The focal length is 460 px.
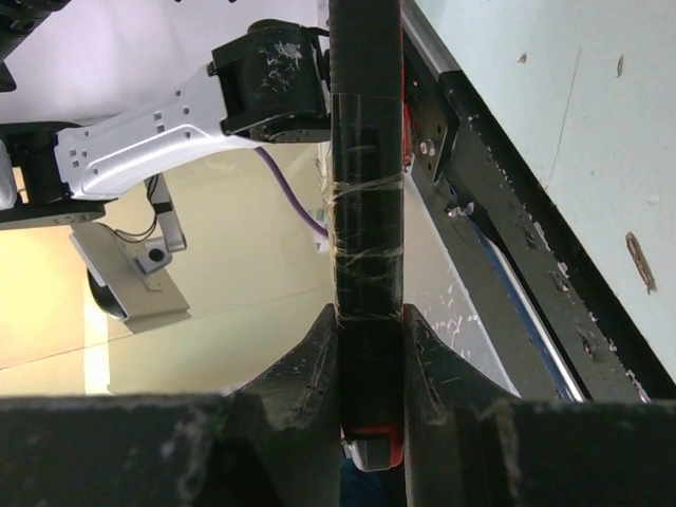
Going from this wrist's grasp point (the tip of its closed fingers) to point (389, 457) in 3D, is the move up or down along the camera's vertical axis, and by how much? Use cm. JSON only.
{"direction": "down", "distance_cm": 3.2}

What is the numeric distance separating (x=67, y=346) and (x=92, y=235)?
3.633 ft

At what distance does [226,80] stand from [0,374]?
166.1 cm

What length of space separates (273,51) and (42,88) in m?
0.467

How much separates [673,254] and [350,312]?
15.0 centimetres

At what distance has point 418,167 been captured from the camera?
0.410 meters

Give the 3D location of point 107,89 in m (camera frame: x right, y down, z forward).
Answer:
(-0.324, -0.232, 0.666)

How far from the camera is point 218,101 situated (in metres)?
0.362

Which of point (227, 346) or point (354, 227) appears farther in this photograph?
point (227, 346)

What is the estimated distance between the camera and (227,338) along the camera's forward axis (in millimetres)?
1811

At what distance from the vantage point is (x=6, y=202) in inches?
16.53

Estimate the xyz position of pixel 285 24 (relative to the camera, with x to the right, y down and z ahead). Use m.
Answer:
(-0.039, -0.174, 0.349)

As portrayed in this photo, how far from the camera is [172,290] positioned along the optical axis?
0.892 meters

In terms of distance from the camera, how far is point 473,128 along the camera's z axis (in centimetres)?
30.5

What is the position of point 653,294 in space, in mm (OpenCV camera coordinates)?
(140, 18, 190)

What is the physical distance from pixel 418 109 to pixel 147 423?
1.205 ft

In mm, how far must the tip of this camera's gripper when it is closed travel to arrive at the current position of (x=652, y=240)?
130

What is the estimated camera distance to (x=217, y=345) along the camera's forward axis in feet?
5.974

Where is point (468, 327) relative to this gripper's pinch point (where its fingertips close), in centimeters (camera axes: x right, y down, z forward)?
(10.2, 4.7, 24.0)

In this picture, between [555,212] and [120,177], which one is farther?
[120,177]

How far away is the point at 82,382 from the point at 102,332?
0.830 feet

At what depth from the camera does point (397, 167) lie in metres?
0.105

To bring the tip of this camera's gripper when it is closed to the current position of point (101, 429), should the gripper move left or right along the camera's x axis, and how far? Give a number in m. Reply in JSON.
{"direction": "left", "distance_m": 0.029}

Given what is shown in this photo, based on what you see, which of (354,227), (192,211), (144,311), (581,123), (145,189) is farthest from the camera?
(192,211)

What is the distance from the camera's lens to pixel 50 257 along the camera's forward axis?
1.393m

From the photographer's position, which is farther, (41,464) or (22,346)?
(22,346)

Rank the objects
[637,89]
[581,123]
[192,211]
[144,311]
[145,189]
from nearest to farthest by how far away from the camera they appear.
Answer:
[637,89] → [581,123] → [144,311] → [145,189] → [192,211]
